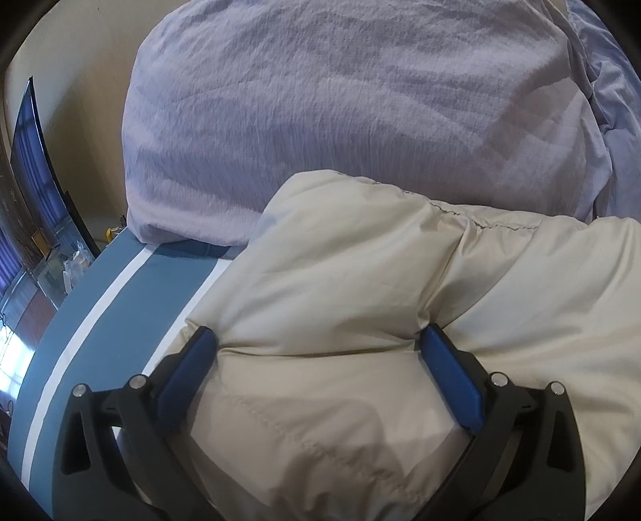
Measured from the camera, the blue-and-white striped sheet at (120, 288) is 20.7 centimeters away.
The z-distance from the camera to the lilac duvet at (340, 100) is 13.8 centimeters.
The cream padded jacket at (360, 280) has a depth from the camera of 10.4 centimeters.
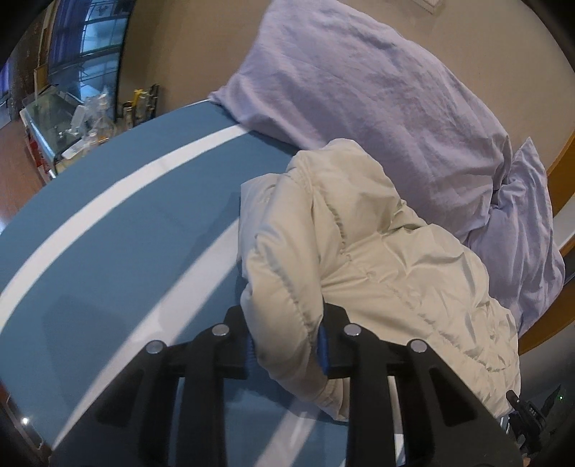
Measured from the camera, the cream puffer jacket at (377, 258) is 16.5 centimeters away.
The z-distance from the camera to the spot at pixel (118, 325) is 12.1 centimeters.
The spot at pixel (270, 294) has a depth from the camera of 8.2 centimeters.
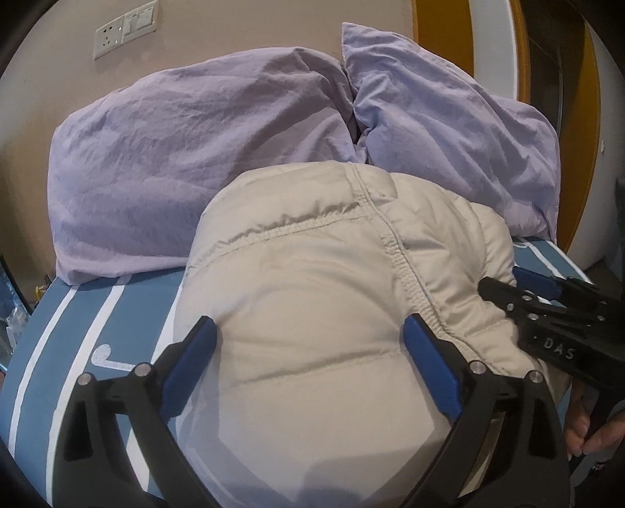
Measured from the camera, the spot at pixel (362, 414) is 8.1 centimeters away.
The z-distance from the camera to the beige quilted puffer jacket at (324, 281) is 12.4 centimeters.
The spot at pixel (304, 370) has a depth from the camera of 9.6 centimeters.
